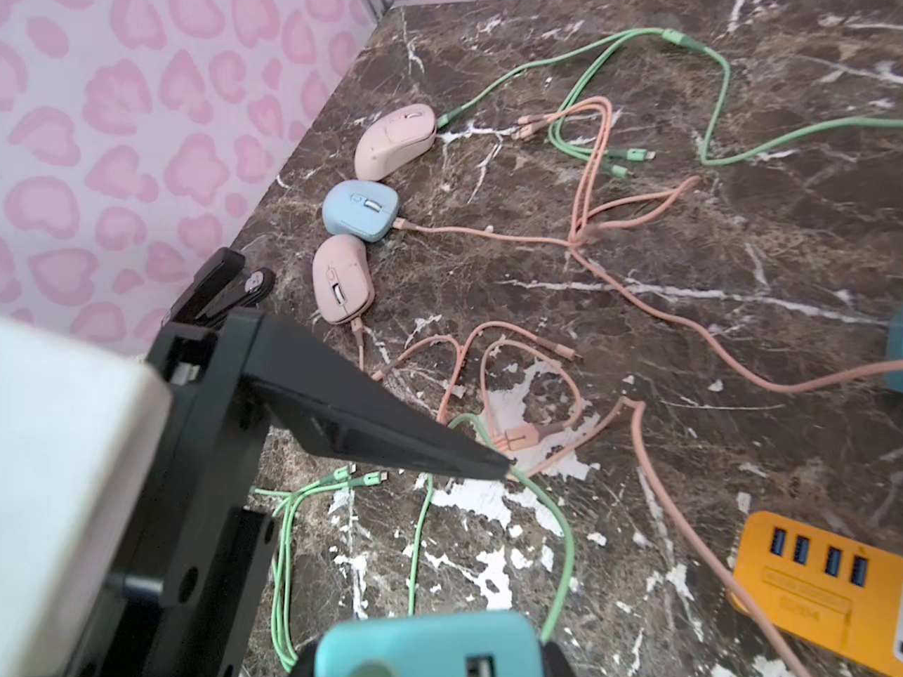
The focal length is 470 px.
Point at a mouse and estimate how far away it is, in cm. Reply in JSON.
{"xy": [398, 136], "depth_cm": 52.2}
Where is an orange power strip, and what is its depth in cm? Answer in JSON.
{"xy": [843, 610], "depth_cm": 22.0}
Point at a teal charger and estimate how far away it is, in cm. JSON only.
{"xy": [463, 663], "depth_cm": 8.1}
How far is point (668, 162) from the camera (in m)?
0.388
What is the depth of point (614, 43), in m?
0.461
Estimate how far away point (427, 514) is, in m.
0.364
